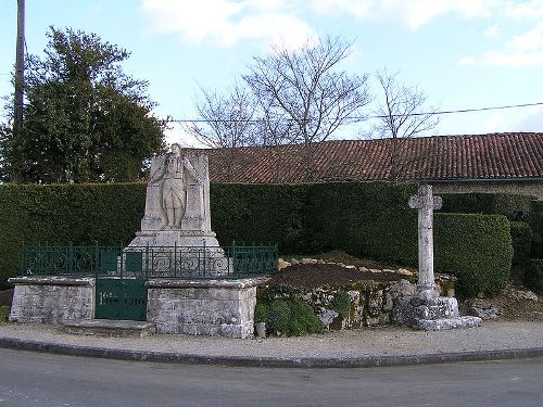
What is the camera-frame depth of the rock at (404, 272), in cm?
1434.4
